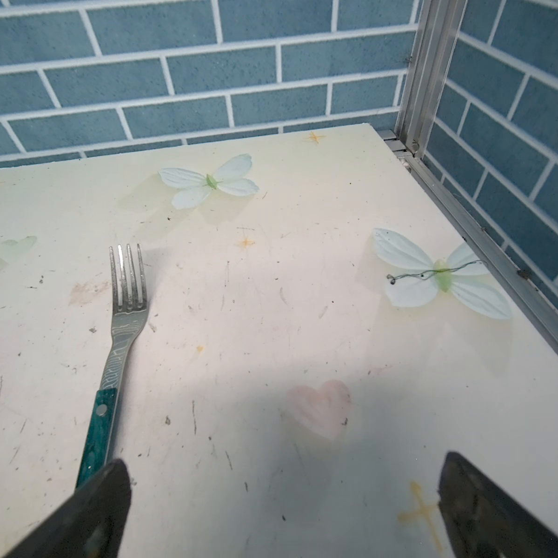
**Question:** The fork — left of the gripper or not? (yes/no)
**Answer:** Yes.

